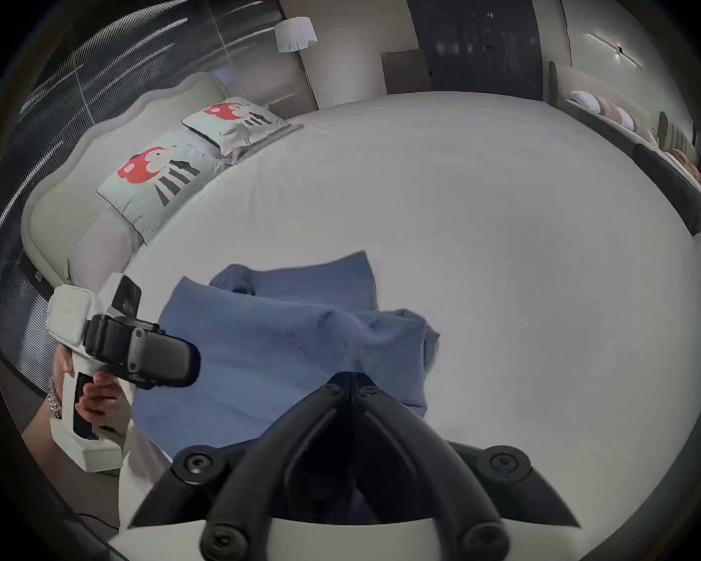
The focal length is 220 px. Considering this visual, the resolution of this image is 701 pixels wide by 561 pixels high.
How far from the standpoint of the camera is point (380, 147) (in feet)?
1.140

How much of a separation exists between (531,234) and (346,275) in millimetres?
180

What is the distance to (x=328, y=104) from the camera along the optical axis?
2.075 m

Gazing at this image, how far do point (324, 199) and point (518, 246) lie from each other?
0.233 m

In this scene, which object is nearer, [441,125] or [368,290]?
[368,290]

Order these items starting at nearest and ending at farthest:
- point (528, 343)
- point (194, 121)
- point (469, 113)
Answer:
point (528, 343) → point (469, 113) → point (194, 121)

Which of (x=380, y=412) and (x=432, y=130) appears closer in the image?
(x=380, y=412)

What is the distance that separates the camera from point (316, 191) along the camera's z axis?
297 millimetres

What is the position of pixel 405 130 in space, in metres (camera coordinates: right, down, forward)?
(0.116, -0.323, 0.389)

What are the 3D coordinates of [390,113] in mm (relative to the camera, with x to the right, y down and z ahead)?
(120, -521, 543)

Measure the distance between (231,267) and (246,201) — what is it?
18.8 cm

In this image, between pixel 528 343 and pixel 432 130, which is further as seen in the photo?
pixel 432 130

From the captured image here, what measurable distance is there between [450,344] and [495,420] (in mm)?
58

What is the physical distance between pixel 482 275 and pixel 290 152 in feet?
1.763

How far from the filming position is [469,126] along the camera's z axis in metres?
0.350

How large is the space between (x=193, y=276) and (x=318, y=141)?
1.432 ft

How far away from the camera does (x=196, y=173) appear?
57.0cm

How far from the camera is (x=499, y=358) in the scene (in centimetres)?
11.3

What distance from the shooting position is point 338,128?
21.00 inches

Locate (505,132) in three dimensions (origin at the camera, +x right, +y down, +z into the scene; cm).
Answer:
(32.4, -31.3, 31.0)

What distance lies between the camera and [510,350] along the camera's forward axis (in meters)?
0.112

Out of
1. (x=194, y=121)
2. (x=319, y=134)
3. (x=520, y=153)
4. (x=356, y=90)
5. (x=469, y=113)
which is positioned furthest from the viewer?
(x=356, y=90)

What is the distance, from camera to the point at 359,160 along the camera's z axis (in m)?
0.331
